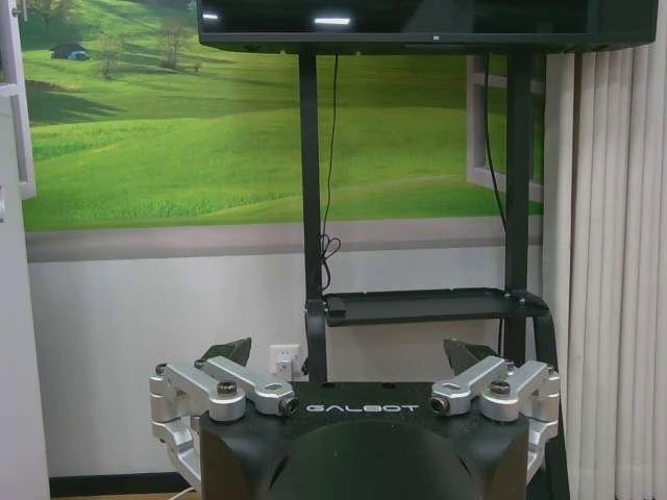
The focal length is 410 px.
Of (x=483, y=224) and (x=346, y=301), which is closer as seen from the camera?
(x=346, y=301)

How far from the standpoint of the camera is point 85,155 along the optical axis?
107.6 centimetres

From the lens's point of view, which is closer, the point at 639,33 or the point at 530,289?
the point at 639,33

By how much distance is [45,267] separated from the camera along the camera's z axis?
1.10 m

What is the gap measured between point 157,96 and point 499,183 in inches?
37.25

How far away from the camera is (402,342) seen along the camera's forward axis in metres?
1.16

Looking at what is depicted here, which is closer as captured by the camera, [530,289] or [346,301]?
[346,301]

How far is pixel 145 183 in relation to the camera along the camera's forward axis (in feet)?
3.57

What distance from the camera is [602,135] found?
3.199 ft

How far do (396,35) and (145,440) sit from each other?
122.7cm

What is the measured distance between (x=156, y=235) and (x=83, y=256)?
0.684 ft

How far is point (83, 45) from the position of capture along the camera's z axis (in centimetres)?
104.8

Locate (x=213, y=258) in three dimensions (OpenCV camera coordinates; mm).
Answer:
(-317, 15, 1116)

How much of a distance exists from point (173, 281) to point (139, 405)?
1.232 ft

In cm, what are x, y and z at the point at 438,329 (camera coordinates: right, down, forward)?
(30.7, 21.5, 114.9)

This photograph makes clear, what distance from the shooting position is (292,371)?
3.697ft

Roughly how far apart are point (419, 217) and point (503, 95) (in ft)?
1.30

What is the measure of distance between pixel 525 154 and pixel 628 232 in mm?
321

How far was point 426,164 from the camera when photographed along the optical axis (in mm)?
1105

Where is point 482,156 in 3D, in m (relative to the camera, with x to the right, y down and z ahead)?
(0.416, -0.264, 1.108)

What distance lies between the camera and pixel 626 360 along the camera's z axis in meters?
1.03
